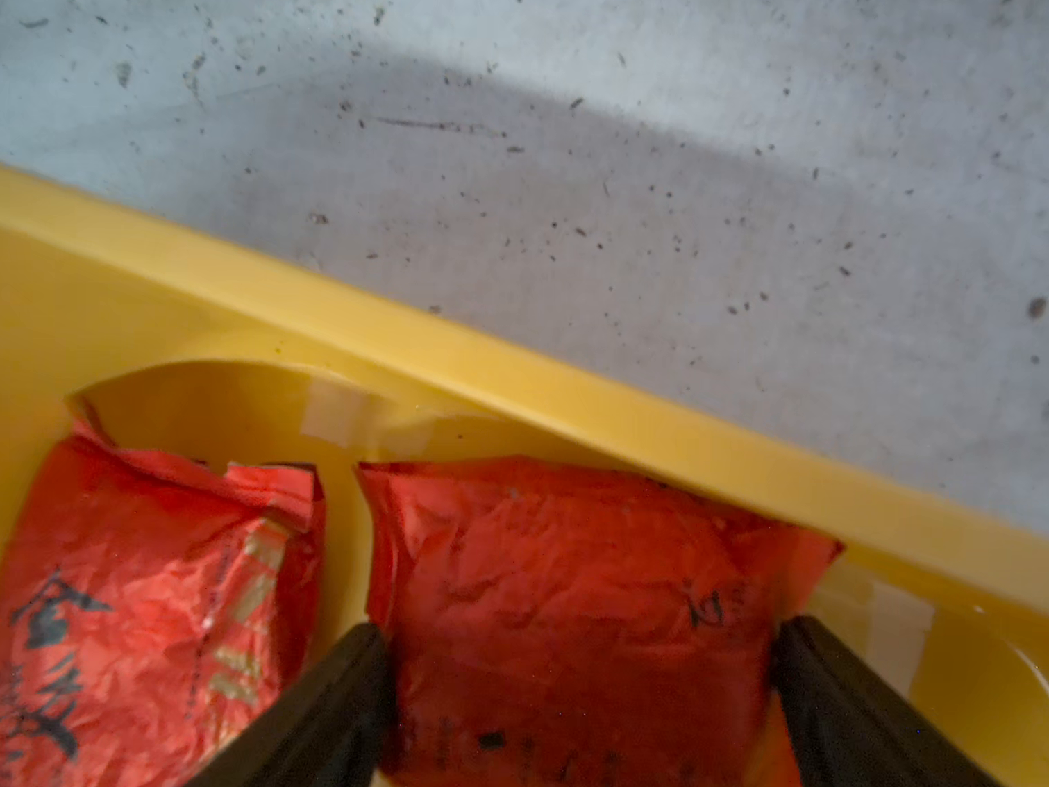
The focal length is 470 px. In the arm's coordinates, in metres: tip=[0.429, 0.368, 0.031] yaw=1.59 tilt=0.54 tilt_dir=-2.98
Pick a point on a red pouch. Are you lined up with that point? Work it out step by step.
Red pouch: pixel (581, 601)
Spot straight below the gripper: (583, 645)
Offset right in the image ≈ 0.001 m
Offset up in the image ≈ 0.015 m
Image right, in the arm's axes = (cos(yaw), sin(yaw)) = (cos(1.59), sin(1.59)) = (-0.019, 1.000)
Image up, in the arm's axes = (-sin(yaw), cos(yaw)) = (-1.000, -0.019)
Move = offset right × image right + offset up × image up = 0.001 × (-0.019, 1.000) + 0.015 × (-1.000, -0.019) = (-0.015, 0.001) m
Target = tip + move = (0.429, 0.368) + (-0.015, 0.001) = (0.414, 0.369) m
Distance to move = √((-0.015)² + 0.001²) = 0.015 m
Lined up (within 0.02 m)? 0.015 < 0.02, so yes
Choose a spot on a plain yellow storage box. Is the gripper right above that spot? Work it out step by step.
Plain yellow storage box: pixel (312, 378)
Spot straight below the gripper: (583, 645)
Offset right in the image ≈ -0.064 m
Offset up in the image ≈ 0.051 m
Image right, in the arm's axes = (cos(yaw), sin(yaw)) = (cos(1.59), sin(1.59)) = (-0.019, 1.000)
Image up, in the arm's axes = (-sin(yaw), cos(yaw)) = (-1.000, -0.019)
Move = offset right × image right + offset up × image up = -0.064 × (-0.019, 1.000) + 0.051 × (-1.000, -0.019) = (-0.050, -0.065) m
Target = tip + move = (0.429, 0.368) + (-0.050, -0.065) = (0.379, 0.303) m
Distance to move = √((-0.050)² + (-0.065)²) = 0.082 m
Lined up (within 0.02 m)? 0.082 ≥ 0.02, so no
